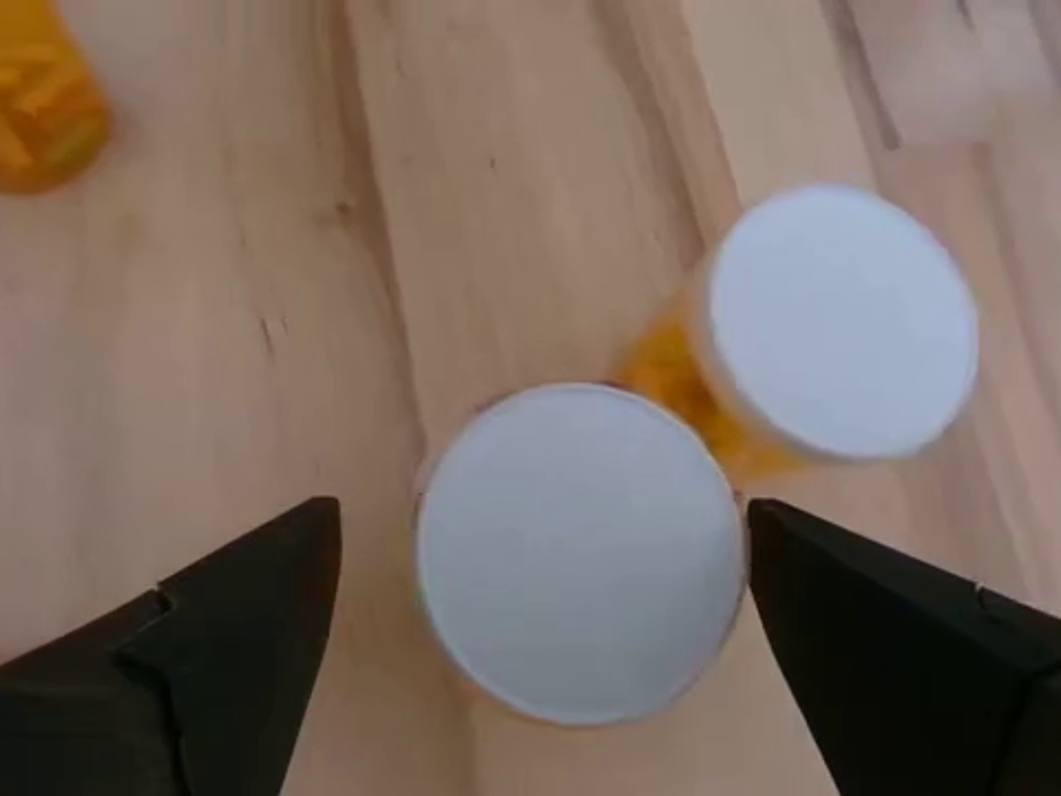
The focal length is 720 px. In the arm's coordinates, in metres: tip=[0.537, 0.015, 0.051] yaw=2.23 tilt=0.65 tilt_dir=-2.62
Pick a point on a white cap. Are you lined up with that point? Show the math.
White cap: pixel (582, 556)
Spot straight below the gripper: (557, 524)
Gap right in the image ≈ 0.000 m
Gap up in the image ≈ -0.006 m
Image right, in the arm's axes = (cos(yaw), sin(yaw)) = (cos(2.23), sin(2.23)) = (-0.612, 0.790)
Image up, in the arm's axes = (-sin(yaw), cos(yaw)) = (-0.790, -0.612)
Move = gap right × image right + gap up × image up = 0.000 × (-0.612, 0.790) + (-0.006) × (-0.790, -0.612) = (0.005, 0.004) m
Goal = tip + move = (0.537, 0.015) + (0.005, 0.004) = (0.542, 0.019) m
Distance to move = √(0.005² + 0.004²) = 0.006 m
Lined up (within 0.02 m)? 0.006 < 0.02, so yes
